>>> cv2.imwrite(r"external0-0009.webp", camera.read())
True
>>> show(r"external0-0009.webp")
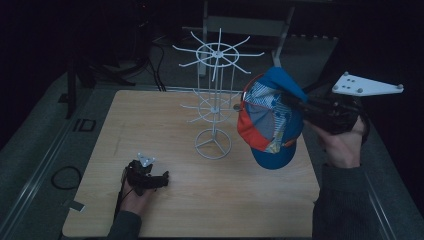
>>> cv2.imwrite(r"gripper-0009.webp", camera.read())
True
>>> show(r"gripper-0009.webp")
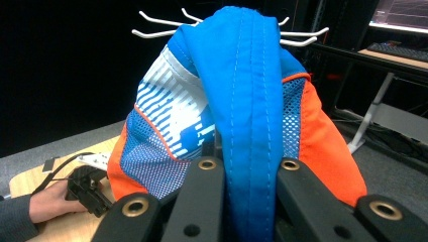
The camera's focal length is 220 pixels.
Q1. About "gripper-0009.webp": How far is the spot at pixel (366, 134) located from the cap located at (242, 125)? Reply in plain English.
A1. As the crow flies, the spot at pixel (366, 134) to the cap located at (242, 125) is 2.07 metres.

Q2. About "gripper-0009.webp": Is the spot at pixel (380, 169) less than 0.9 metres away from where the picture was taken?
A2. no

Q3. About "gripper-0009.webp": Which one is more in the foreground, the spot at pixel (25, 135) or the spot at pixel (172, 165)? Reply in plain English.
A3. In the comparison between the spot at pixel (25, 135) and the spot at pixel (172, 165), the closer to the camera is the spot at pixel (172, 165).

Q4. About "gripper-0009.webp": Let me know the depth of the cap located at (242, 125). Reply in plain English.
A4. The distance between the lens and the cap located at (242, 125) is 0.08 metres.

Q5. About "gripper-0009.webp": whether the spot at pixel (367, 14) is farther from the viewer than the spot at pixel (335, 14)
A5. no

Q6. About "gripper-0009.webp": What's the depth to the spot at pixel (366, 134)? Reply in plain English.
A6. The estimated depth of the spot at pixel (366, 134) from the camera is 1.75 metres.

